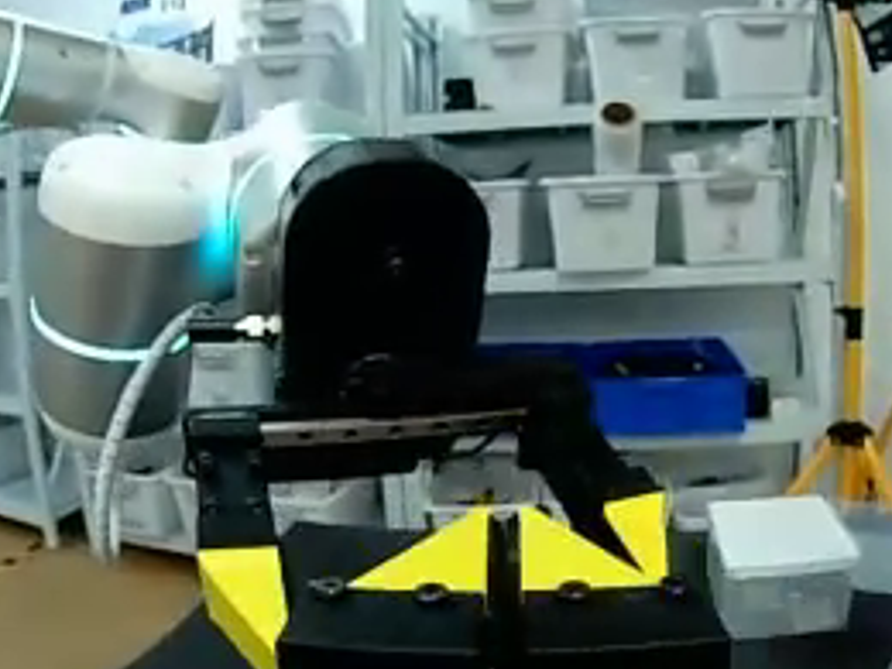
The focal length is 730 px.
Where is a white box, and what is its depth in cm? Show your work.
Pixel: (605, 221)
Opposite edges: (550, 223), (656, 223)
Apparent size = 656 - 550 = 106 px
Real size ≈ 25.7 cm
Distance from the camera = focal length × real size / apparent size = 730 × 25.7 / 106 = 177.0 cm
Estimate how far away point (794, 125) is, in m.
2.083
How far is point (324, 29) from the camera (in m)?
2.030
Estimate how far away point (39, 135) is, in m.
2.236
